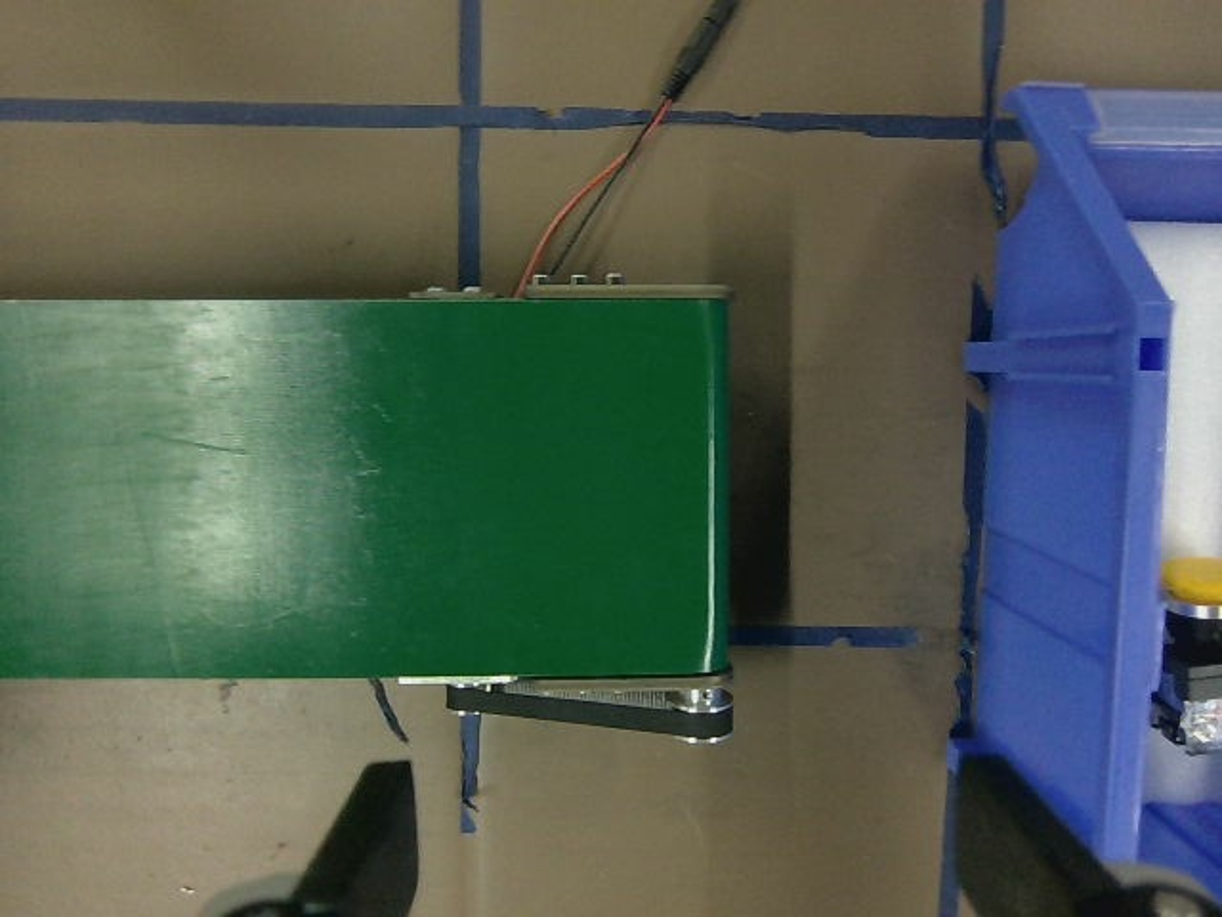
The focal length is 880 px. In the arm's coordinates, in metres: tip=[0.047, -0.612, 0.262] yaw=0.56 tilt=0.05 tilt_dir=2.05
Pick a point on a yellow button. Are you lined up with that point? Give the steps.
Yellow button: at (1190, 577)
Spot straight below the gripper: (645, 587)
Gap right in the image ≈ 0.238 m
Gap up in the image ≈ -0.006 m
Image right, in the arm's axes = (cos(yaw), sin(yaw)) = (cos(0.56), sin(0.56)) = (0.847, 0.531)
Image up, in the arm's axes = (-sin(yaw), cos(yaw)) = (-0.531, 0.847)
Move = gap right × image right + gap up × image up = 0.238 × (0.847, 0.531) + (-0.006) × (-0.531, 0.847) = (0.205, 0.121) m
Goal = tip + move = (0.047, -0.612) + (0.205, 0.121) = (0.252, -0.491) m
Length of the move = √(0.205² + 0.121²) = 0.238 m
Lined up (within 0.02 m)? 0.238 ≥ 0.02, so no
